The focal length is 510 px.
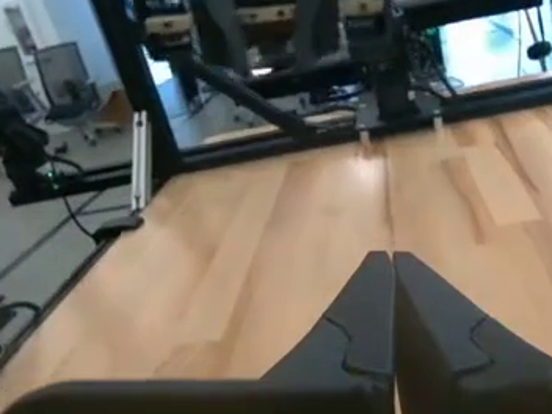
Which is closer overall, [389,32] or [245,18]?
[245,18]

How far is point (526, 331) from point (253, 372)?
18.6 centimetres

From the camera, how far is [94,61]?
16.258ft

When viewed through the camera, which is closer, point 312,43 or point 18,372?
point 312,43

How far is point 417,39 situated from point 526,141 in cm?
21.3

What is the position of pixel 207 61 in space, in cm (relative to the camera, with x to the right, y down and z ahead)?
(-4.8, -10.5, 37.4)

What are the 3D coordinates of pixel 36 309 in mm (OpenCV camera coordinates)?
(-229, 99, 530)

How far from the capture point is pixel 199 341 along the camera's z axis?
0.41m

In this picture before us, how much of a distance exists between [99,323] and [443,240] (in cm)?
31.5

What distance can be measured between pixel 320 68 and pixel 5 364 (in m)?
0.78

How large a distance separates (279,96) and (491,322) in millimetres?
1029

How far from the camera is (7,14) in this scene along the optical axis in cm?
472.5

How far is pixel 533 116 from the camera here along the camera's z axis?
0.64 meters

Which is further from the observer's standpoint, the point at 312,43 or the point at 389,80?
the point at 389,80

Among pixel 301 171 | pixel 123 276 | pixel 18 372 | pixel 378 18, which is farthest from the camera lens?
pixel 301 171

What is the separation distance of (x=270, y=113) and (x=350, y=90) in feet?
1.18

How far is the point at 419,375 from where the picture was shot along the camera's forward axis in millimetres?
79

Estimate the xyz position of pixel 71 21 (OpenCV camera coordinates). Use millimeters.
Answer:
(-1830, -1690, 4802)

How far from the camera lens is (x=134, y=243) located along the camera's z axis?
0.62m

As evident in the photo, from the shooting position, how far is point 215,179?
747 millimetres

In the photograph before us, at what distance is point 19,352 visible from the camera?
0.47 metres

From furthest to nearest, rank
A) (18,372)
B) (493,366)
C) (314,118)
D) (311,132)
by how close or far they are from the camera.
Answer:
(314,118)
(311,132)
(18,372)
(493,366)

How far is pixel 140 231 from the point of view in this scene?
25.64 inches
